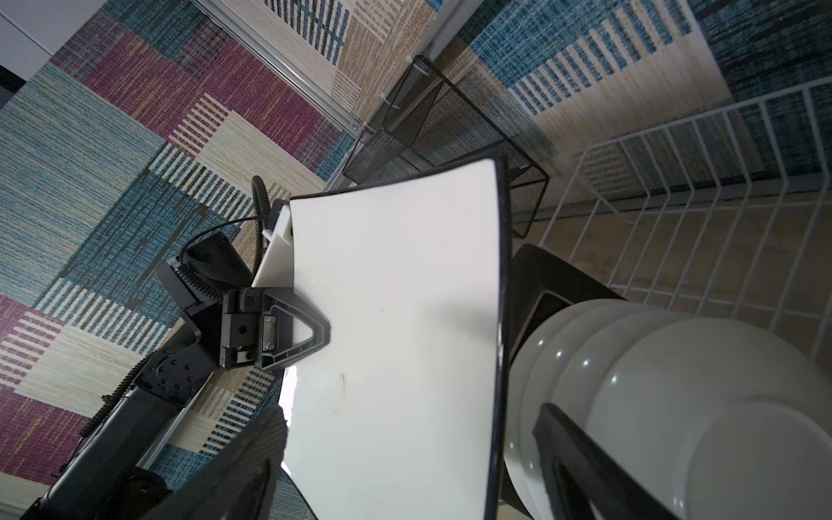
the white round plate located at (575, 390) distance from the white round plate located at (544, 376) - 2.6 cm
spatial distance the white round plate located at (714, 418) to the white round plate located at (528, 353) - 11.0 cm
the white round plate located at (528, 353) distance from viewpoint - 24.6 cm
